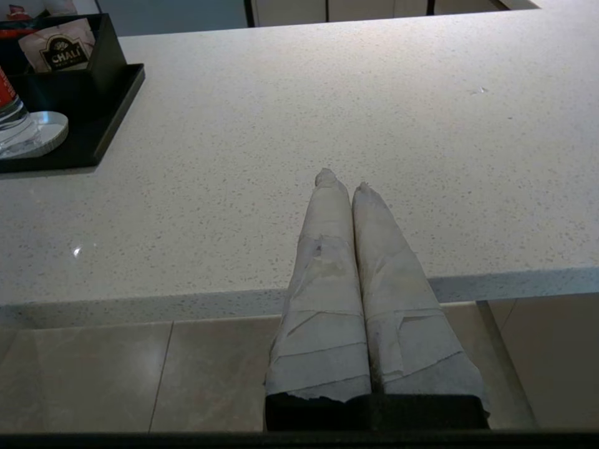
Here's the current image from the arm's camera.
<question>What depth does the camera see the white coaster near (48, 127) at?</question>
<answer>About 509 mm.</answer>
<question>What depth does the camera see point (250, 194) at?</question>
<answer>About 428 mm.</answer>
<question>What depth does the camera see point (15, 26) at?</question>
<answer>About 546 mm.</answer>
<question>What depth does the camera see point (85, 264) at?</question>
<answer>About 379 mm.</answer>
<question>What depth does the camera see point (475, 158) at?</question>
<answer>About 439 mm.</answer>
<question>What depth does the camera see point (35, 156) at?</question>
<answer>About 490 mm.</answer>
